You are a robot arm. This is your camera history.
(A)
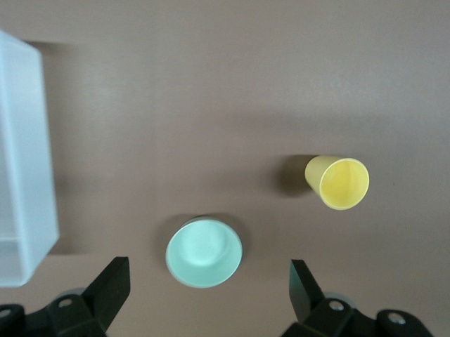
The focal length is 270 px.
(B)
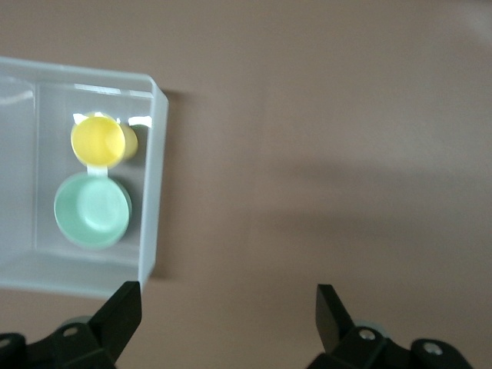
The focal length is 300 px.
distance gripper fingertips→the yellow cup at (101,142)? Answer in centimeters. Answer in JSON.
{"estimate_cm": 40.6}
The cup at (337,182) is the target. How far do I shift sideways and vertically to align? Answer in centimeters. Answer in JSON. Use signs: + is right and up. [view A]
{"right_cm": 18.9, "up_cm": 2.1}
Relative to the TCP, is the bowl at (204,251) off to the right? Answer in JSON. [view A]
{"estimate": false}
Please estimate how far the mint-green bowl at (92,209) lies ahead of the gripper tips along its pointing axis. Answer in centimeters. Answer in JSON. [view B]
{"estimate_cm": 35.0}
